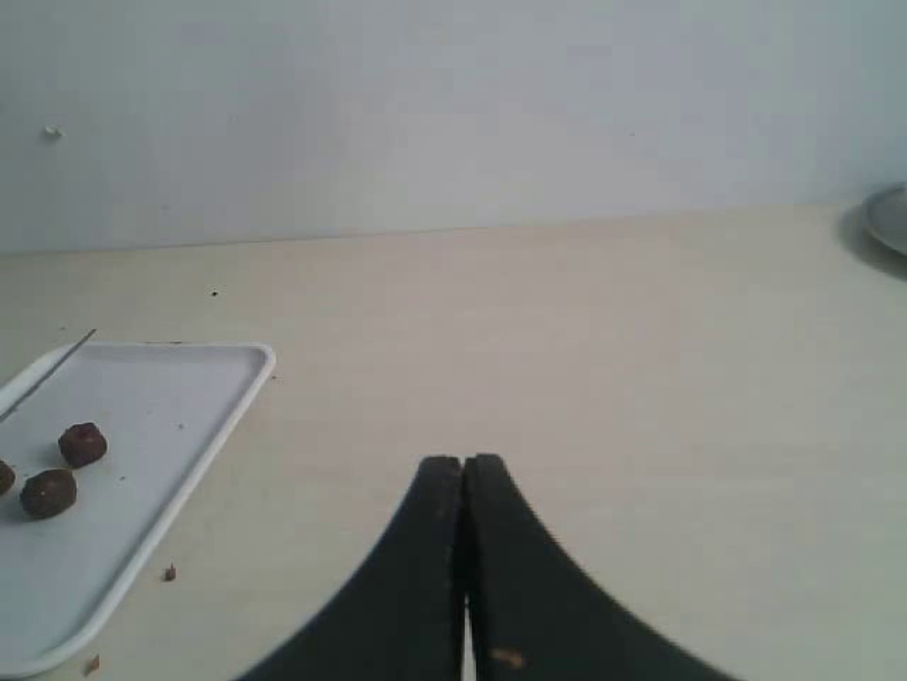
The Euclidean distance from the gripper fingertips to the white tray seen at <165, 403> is 15.9 in.
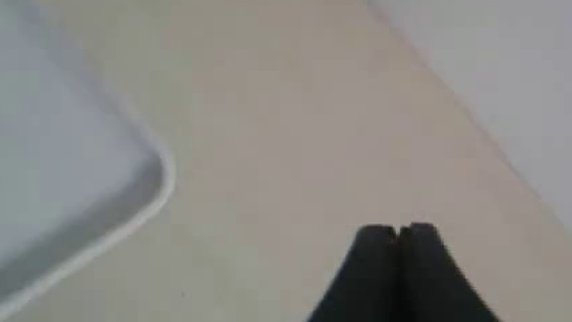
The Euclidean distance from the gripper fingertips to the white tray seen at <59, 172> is 10.1 in.
